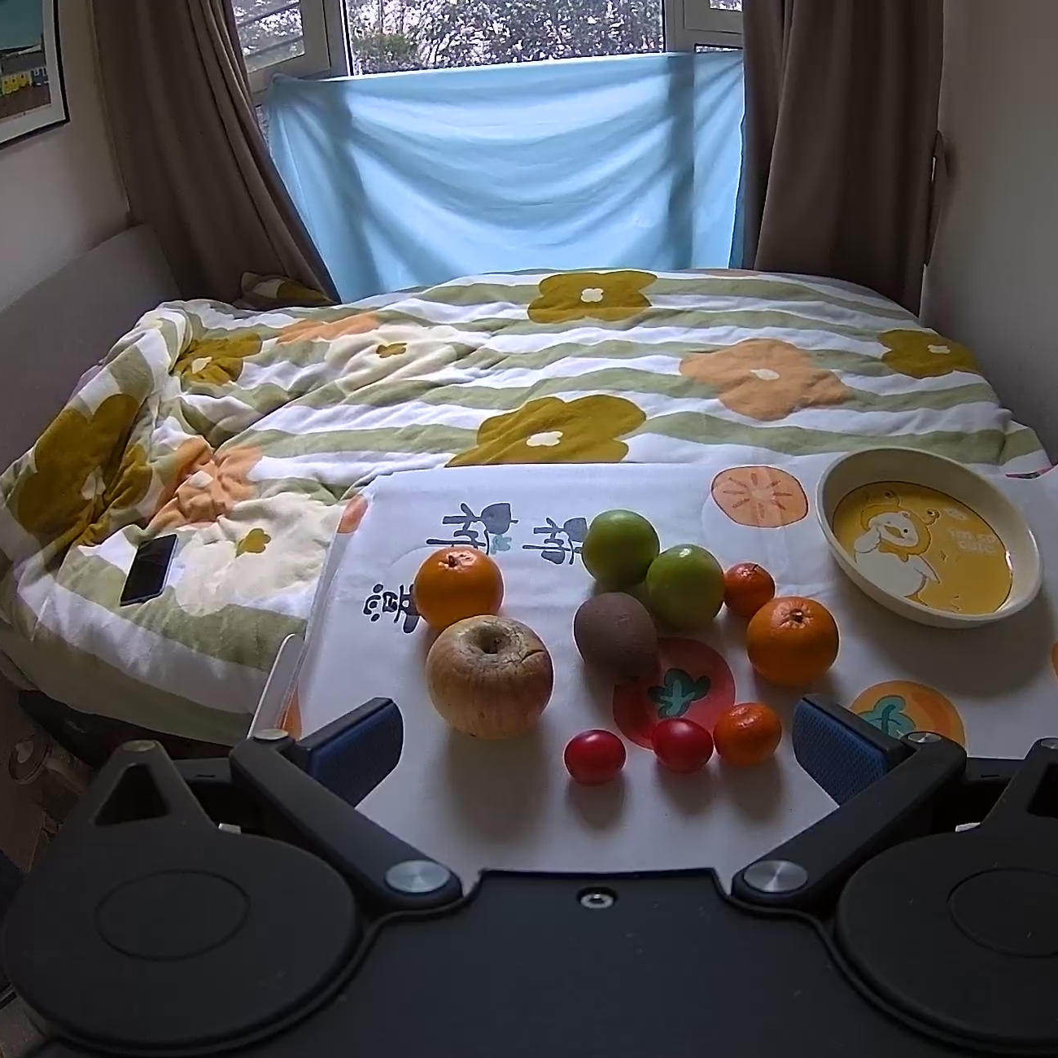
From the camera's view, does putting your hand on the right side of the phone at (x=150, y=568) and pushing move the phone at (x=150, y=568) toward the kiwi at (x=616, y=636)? No
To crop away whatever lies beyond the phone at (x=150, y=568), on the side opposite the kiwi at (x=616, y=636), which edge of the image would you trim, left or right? Left
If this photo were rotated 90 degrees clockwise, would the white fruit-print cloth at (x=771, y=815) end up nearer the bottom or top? Bottom
